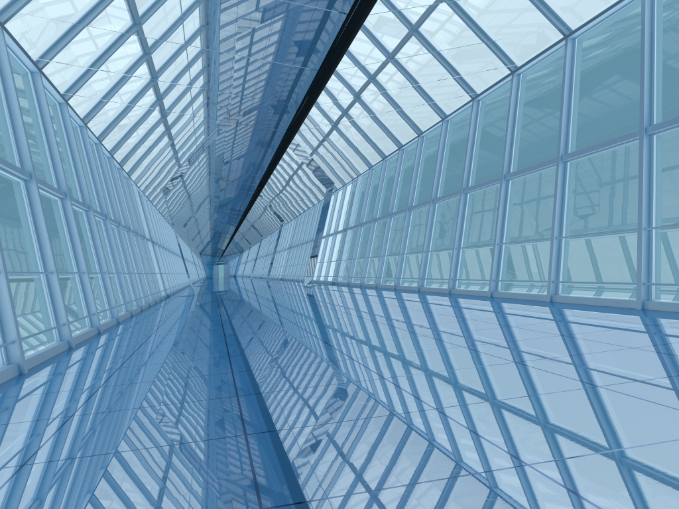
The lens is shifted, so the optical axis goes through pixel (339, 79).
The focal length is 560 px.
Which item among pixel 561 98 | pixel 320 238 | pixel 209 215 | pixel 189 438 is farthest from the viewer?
pixel 209 215

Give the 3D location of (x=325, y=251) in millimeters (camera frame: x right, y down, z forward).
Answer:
(-617, 7438, 24285)

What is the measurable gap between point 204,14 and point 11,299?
369 cm

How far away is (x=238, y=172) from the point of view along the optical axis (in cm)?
1750

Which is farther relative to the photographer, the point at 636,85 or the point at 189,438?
the point at 636,85

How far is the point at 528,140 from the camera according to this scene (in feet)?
132

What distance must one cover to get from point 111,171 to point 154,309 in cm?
467

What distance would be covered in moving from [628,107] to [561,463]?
49055 millimetres

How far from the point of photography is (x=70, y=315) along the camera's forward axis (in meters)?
17.6

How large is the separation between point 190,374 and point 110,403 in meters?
0.96

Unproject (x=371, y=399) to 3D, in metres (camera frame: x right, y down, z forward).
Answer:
(0.19, 1.90, 3.34)

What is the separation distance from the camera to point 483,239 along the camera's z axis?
3333 cm

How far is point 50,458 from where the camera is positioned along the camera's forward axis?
8.68ft

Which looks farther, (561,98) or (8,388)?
(561,98)

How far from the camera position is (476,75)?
37.6 feet

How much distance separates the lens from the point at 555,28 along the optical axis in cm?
958

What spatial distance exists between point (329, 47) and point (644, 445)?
5.79 metres

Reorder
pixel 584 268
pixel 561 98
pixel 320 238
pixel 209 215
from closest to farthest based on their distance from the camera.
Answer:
pixel 561 98
pixel 320 238
pixel 209 215
pixel 584 268

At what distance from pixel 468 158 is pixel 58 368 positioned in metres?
9.99

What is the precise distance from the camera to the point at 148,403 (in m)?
3.66

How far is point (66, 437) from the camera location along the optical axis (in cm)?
299

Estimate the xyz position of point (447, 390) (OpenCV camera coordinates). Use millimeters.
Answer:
(663, 1900, 3434)

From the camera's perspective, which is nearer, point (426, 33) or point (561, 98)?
point (426, 33)
